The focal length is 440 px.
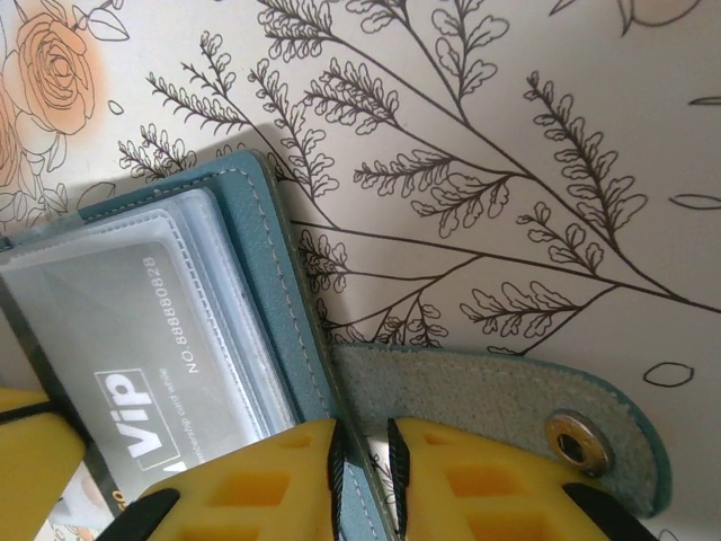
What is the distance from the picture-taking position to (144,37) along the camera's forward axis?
0.088 m

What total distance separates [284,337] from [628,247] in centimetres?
6.2

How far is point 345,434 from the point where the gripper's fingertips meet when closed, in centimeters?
0.5

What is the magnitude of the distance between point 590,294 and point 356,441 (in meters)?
0.056

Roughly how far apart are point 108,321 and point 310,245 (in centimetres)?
5.2

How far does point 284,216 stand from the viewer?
0.084 m

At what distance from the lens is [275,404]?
93mm

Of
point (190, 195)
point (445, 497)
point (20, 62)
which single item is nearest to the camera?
point (445, 497)

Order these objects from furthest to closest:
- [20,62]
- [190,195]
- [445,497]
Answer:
[20,62] → [190,195] → [445,497]

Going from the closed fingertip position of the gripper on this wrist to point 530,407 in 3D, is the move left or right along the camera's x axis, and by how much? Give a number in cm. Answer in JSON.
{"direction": "right", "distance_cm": 2.8}

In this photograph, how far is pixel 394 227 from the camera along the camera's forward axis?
0.255 feet

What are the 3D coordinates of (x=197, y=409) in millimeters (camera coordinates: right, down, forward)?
(-38, 32, 99)

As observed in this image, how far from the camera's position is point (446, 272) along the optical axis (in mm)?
76

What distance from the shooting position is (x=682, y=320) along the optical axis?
6.3cm

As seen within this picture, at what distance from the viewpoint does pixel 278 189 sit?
86 millimetres

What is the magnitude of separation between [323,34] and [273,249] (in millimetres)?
38

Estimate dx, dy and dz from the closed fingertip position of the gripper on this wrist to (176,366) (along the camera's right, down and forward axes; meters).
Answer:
(-0.043, -0.014, 0.004)

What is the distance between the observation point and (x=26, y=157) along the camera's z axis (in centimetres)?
11.8

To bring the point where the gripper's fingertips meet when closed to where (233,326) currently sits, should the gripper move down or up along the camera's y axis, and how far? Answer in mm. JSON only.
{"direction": "up", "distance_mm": 24}

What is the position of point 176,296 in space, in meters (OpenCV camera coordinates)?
(-0.039, 0.006, 0.090)

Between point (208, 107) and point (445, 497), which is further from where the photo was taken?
point (208, 107)

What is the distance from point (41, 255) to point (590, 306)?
0.378 ft

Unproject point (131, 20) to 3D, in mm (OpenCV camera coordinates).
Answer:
(-47, -51, 88)

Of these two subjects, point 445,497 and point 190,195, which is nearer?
point 445,497

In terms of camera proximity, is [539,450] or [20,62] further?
[20,62]

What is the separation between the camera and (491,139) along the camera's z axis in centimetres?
6.6

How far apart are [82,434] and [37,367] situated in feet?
0.071
